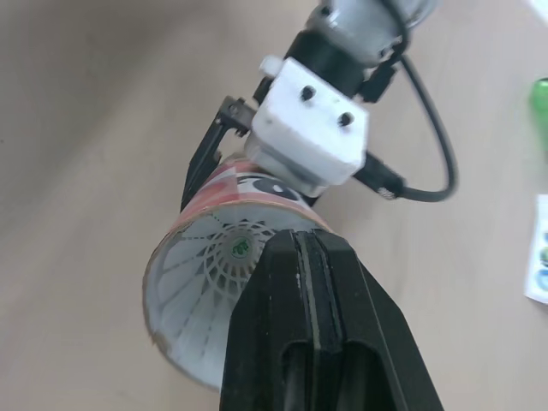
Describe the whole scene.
A robot arm with a black and white gripper is holding a patterned paper cup over a plain, pale surface, with a white netted, ribbed shape visible inside the cup. Black gripper parts reach in from the bottom of the view. A green object and a white item with coloured dots are partly visible at the right edge.
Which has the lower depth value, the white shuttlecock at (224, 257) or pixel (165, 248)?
Pixel (165, 248) is in front.
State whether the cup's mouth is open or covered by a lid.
Open, with no lid
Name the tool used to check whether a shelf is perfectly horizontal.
A spirit level
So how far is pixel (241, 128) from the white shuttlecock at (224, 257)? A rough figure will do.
~77mm
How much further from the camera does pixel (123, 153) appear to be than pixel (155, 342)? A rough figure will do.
by 119mm
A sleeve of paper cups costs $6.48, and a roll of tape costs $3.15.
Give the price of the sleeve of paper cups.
The sleeve of paper cups costs $6.48.
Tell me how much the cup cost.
I can't tell what the cup cost from a photo.
